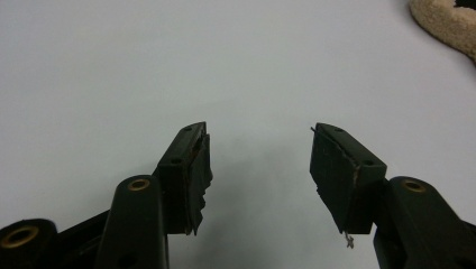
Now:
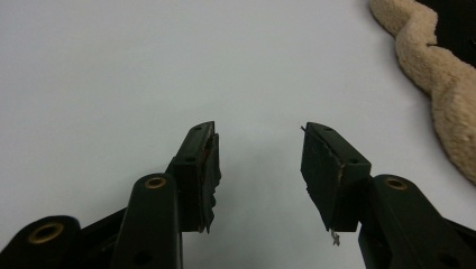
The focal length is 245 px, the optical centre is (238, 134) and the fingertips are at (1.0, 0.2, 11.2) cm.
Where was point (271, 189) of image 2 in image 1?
[280, 188]
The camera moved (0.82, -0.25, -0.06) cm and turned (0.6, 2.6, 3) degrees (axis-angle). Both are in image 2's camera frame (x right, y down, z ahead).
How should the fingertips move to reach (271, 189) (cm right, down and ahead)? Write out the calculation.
Match in image 1: (280, 188)
Lens distortion: small
With the camera's turn undone = (280, 188) rotated by (-0.6, -2.6, -3) degrees = (272, 188)
Parallax in x = 272 − 271 = 1 px, too small to triangulate
Depth ≈ 15.1 cm
Right of the camera = (x − centre x) × depth / focal length = (271 − 238) × 15.1 / 245 = 2.0 cm
Down from the camera = (y − centre y) × depth / focal length = (189 − 134) × 15.1 / 245 = 3.4 cm
From the fingertips = (right, down, depth) − fingertips = (2.0, 3.4, 15.1) − (1.0, 0.2, 11.2) = (1.0, 3.2, 3.9) cm
If I closed now, would that point be between the fingertips? no
